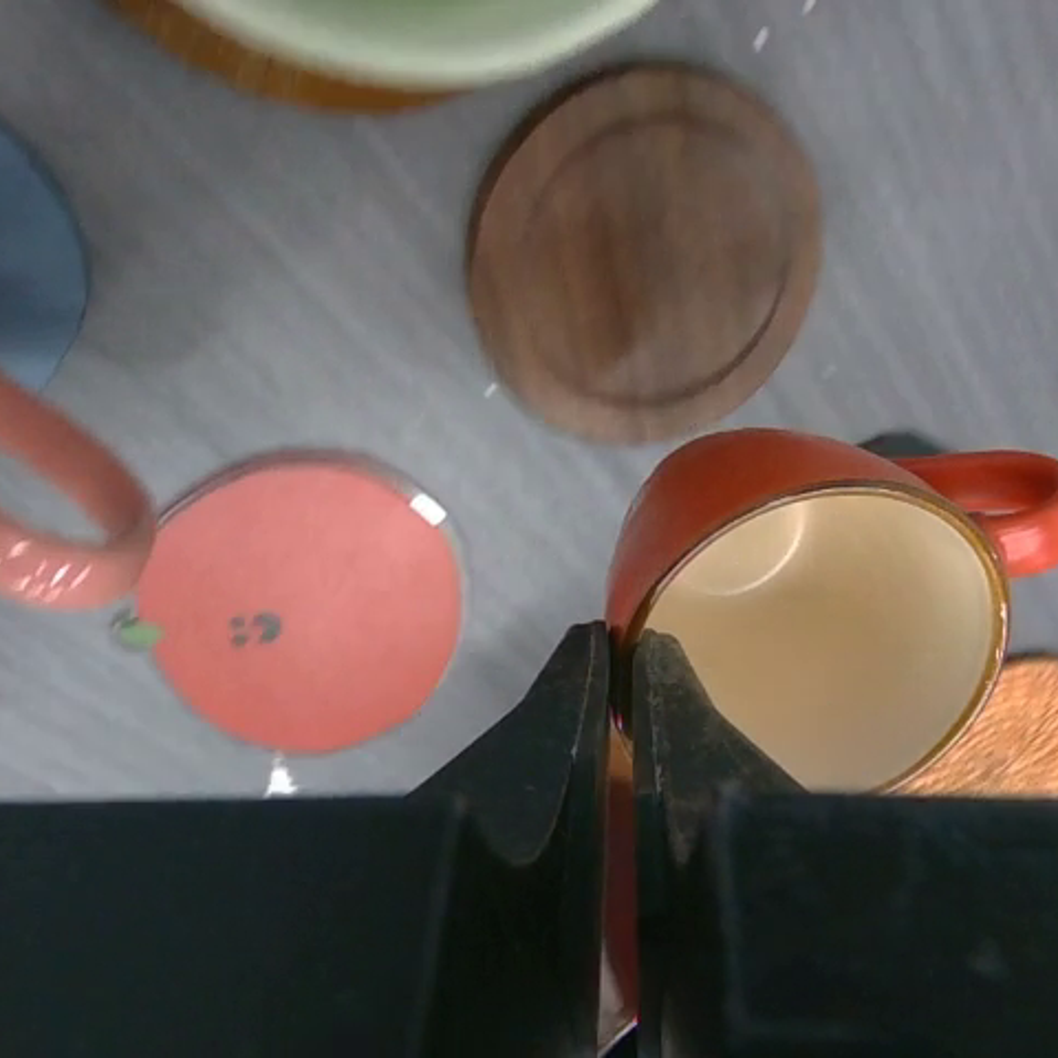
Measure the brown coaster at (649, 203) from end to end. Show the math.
True span ≈ 8.7 cm
Endpoints: (645, 67), (645, 441)
Span in pixels = 441 - 67 = 374 px
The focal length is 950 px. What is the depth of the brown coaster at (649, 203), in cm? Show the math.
Distance = focal length × true span / span in pixels = 950 × 8.7 / 374 = 22.1 cm
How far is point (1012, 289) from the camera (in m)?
0.274
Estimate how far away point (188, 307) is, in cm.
20.0
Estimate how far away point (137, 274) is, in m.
0.194
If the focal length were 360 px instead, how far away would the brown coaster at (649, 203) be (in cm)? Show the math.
Distance = focal length × true span / span in pixels = 360 × 8.7 / 374 = 8.4 cm
